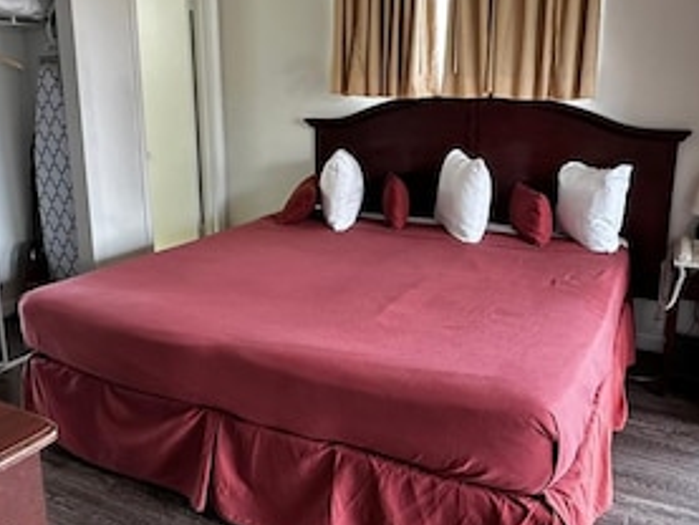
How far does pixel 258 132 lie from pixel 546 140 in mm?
1821

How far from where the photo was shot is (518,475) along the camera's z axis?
1.70 metres

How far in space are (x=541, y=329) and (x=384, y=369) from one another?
56cm

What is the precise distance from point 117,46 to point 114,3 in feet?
0.73

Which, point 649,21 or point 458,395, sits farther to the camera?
point 649,21

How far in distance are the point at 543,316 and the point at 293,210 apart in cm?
170

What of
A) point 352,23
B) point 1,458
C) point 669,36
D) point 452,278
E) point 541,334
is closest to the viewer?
point 1,458

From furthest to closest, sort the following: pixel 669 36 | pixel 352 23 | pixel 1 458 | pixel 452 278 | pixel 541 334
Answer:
pixel 352 23
pixel 669 36
pixel 452 278
pixel 541 334
pixel 1 458

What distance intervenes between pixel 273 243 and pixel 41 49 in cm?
165

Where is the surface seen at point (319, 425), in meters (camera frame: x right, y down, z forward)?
(-0.09, 0.46, 1.94)

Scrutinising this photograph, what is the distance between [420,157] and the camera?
3683 mm

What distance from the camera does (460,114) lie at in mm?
3561

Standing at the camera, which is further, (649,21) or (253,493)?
(649,21)

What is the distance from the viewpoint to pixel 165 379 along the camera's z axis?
2.17m

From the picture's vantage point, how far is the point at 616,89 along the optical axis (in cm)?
328

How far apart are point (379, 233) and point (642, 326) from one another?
1.42 m

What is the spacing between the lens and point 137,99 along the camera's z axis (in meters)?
3.73

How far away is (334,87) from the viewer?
3.85 m

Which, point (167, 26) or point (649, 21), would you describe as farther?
point (167, 26)

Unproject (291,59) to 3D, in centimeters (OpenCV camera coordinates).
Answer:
(-36, -125, 405)

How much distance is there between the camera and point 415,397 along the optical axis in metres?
1.78

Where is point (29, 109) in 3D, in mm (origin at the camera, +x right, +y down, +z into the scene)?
(-1678, -806, 3462)

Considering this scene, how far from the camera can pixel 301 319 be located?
2.21 meters
